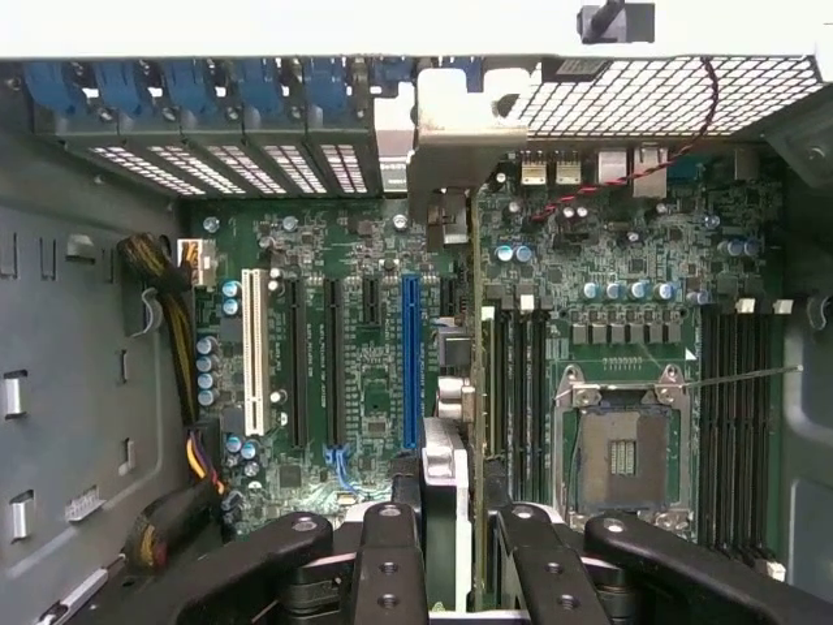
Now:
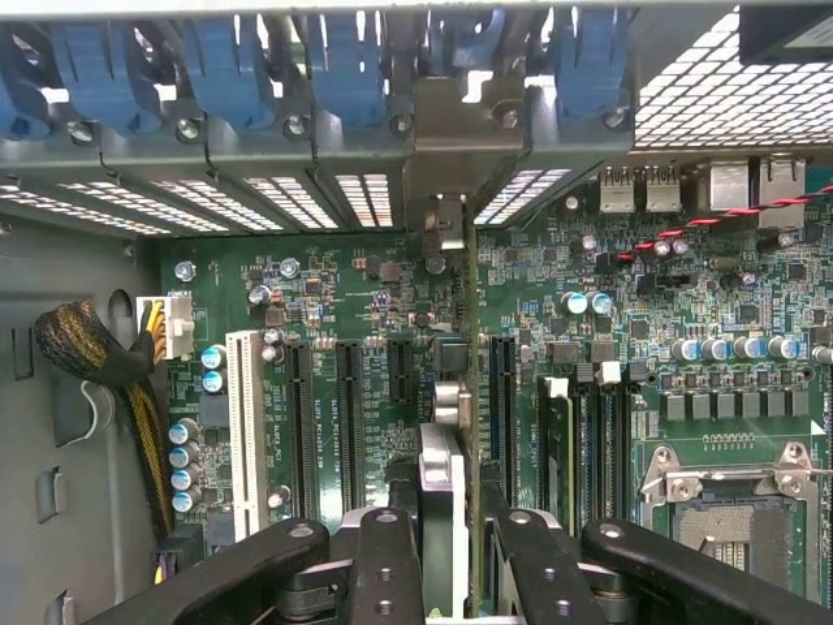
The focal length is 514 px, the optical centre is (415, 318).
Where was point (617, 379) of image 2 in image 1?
[531, 308]
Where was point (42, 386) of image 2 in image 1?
[117, 291]
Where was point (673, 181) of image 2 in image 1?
[576, 162]
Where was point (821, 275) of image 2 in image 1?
[694, 237]
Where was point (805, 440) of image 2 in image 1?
[680, 364]
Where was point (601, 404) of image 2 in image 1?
[523, 331]
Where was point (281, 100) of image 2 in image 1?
[287, 98]
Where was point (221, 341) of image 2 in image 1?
[238, 277]
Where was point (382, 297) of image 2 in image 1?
[359, 247]
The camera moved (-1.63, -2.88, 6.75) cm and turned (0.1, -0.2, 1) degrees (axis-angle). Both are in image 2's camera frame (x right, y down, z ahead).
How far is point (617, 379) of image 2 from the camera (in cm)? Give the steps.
Match in image 1: (531, 308)
Lens distortion: small
With the camera's turn undone = (531, 308) rotated by (-0.1, 0.2, -1) degrees = (533, 307)
Disparity in x = 533 − 617 = -84 px
Pixels from centre = 533 − 415 = 118 px
Depth = (focal length × move right − pixels from centre × move ahead) ÷ disparity = (514 × (-1.63) − 118 × 6.75) ÷ (-84) = (-837.82 − 796.5) ÷ (-84) = -1634.32 ÷ (-84) = 19.5 cm
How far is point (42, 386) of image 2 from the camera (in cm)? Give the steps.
Match in image 1: (117, 291)
Lens distortion: small
With the camera's turn undone = (117, 291) rotated by (-0.1, 0.2, -1) degrees = (119, 297)
Disparity in y = 297 − 386 = -89 px
Pixels from centre = 297 − 318 = -21 px
Depth = (focal length × move down − pixels from centre × move ahead) ÷ disparity = (514 × (-2.88) − (-21) × 6.75) ÷ (-89) = (-1480.32 − (-141.75)) ÷ (-89) = -1338.57 ÷ (-89) = 15.0 cm
